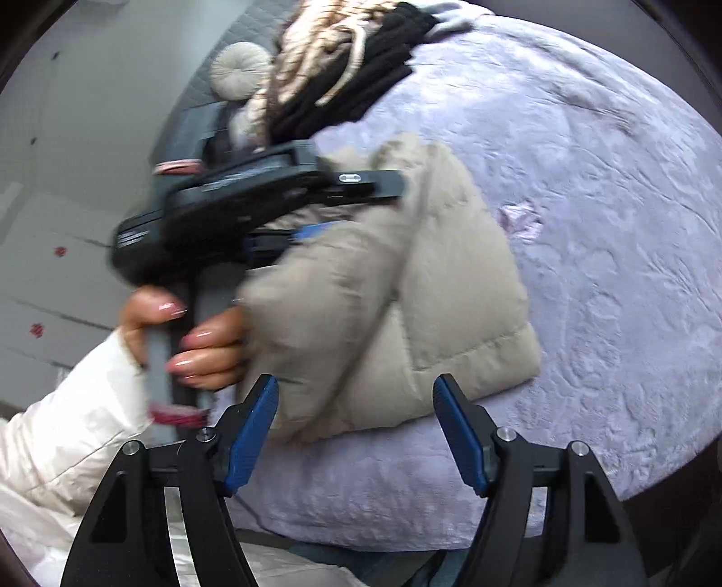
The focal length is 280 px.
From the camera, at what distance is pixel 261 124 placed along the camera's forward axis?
1.823 feet

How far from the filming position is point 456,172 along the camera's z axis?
0.21 meters

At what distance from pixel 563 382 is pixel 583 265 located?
96mm

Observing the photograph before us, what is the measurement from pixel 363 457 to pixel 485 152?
13.80 inches

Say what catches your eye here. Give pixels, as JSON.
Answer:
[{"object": "lavender bedspread", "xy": [608, 225]}, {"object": "beige padded jacket", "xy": [419, 294]}]

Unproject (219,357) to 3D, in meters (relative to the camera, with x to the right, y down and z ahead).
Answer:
(-0.082, 0.031, 0.152)

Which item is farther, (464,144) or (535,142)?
(464,144)

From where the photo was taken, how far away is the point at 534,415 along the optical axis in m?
0.16

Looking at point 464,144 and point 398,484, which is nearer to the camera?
point 398,484

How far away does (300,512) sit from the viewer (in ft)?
0.93

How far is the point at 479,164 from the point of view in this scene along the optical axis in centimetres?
25.3

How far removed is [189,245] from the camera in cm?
13.6

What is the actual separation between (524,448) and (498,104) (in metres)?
0.37

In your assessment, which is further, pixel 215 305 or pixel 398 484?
pixel 398 484

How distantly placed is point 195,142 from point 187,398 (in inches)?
6.52

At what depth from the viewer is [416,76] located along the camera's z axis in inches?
14.21

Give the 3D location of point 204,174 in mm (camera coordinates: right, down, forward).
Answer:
(-79, -69, 117)

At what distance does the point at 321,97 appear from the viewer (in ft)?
1.55
